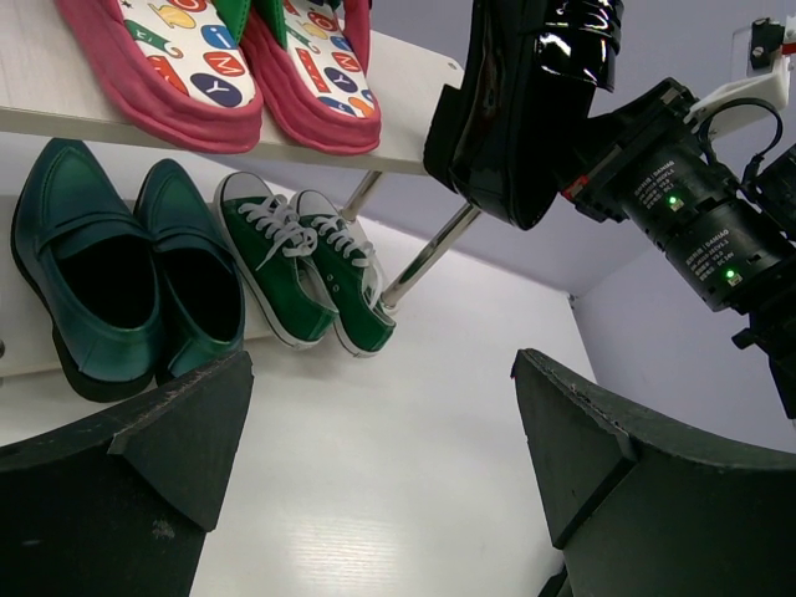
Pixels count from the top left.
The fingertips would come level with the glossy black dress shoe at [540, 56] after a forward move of 24.7 cm.
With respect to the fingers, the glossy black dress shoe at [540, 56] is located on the right.
